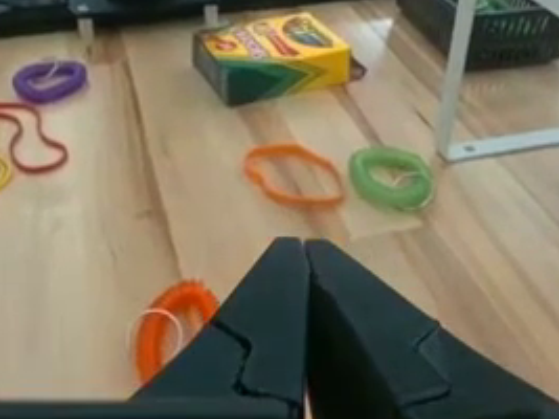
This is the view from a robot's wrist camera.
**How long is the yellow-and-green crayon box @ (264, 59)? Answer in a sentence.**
Tip to tip, the yellow-and-green crayon box @ (264, 59) measures about 104 mm.

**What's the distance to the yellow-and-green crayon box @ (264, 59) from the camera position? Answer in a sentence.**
The camera is separated from the yellow-and-green crayon box @ (264, 59) by 472 mm.

